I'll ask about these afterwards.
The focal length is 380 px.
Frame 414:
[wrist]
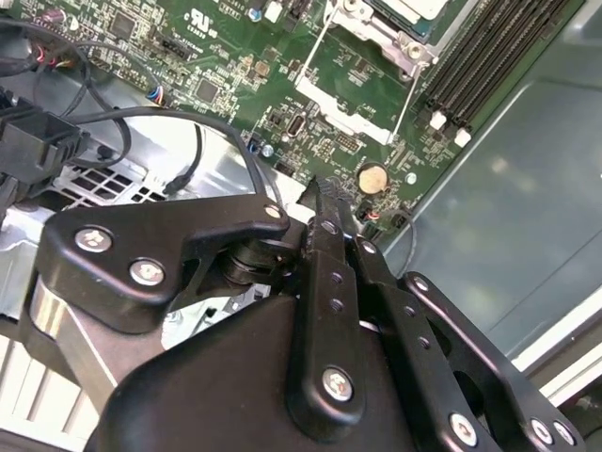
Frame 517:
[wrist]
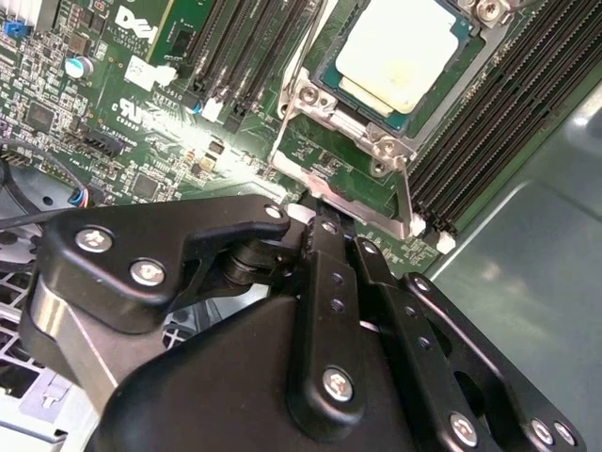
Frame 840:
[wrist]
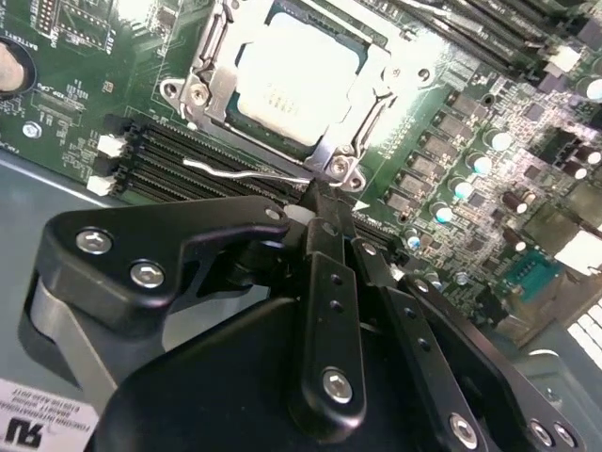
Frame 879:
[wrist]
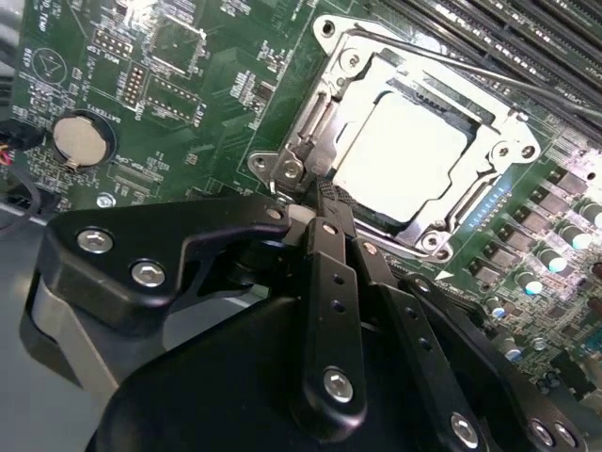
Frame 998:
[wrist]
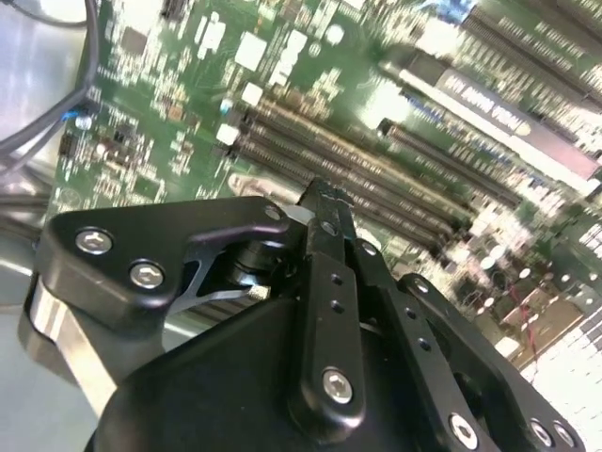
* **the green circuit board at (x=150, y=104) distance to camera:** 197 millimetres
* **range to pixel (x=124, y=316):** 65 millimetres
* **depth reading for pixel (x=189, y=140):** 206 millimetres
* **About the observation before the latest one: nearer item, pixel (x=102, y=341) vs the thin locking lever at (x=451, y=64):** pixel (x=102, y=341)
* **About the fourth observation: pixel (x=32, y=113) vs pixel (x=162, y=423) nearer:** pixel (x=162, y=423)
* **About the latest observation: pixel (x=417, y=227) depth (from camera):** 226 millimetres
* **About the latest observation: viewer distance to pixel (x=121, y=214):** 80 millimetres
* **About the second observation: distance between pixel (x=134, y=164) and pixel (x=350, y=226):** 121 millimetres
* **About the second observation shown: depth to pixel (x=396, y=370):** 80 millimetres
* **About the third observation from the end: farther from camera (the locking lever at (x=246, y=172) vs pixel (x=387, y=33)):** the locking lever at (x=246, y=172)
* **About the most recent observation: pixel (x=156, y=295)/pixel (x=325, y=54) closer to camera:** pixel (x=156, y=295)
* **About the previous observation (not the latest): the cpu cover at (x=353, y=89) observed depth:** 133 millimetres
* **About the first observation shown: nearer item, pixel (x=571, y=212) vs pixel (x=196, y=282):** pixel (x=196, y=282)
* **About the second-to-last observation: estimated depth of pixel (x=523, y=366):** 209 millimetres
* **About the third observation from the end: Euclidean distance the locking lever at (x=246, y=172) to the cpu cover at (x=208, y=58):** 52 millimetres
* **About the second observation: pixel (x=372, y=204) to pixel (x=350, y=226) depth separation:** 60 millimetres
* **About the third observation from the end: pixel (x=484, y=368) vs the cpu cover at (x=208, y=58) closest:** pixel (x=484, y=368)
